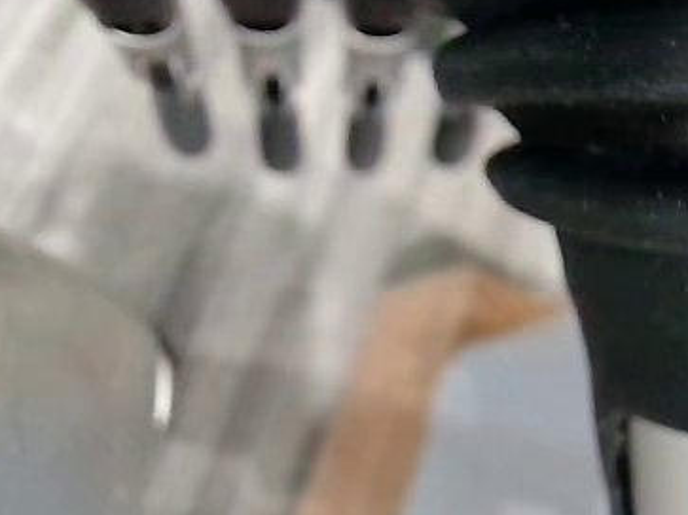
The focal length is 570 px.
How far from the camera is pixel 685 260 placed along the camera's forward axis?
6.5 cm

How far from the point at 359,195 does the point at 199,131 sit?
0.398m

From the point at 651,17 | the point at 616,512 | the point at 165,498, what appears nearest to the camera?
the point at 651,17

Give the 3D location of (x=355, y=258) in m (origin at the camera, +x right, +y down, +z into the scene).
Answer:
(0.010, 0.001, 0.541)

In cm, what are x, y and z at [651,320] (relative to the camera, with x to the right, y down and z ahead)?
(3.5, 0.7, 6.9)

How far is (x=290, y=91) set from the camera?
0.149 m

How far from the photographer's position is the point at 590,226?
2.71 inches

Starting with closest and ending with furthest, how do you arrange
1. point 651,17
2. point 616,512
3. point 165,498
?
1. point 651,17
2. point 616,512
3. point 165,498

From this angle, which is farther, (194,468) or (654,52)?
(194,468)

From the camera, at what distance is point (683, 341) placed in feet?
0.223

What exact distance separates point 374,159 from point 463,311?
0.299 metres

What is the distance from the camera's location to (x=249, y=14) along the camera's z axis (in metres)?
0.109

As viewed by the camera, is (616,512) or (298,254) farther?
(298,254)

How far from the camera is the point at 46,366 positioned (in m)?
0.157

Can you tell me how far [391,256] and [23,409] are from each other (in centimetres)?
43.2

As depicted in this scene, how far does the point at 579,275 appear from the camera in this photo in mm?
76

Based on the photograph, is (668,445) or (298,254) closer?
(668,445)

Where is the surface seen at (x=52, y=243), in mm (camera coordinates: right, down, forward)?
(-234, -11, 441)

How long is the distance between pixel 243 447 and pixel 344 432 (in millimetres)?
92

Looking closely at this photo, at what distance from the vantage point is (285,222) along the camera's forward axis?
51.9cm

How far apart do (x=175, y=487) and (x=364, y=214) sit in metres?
0.295

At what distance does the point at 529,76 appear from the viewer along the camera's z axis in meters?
0.066
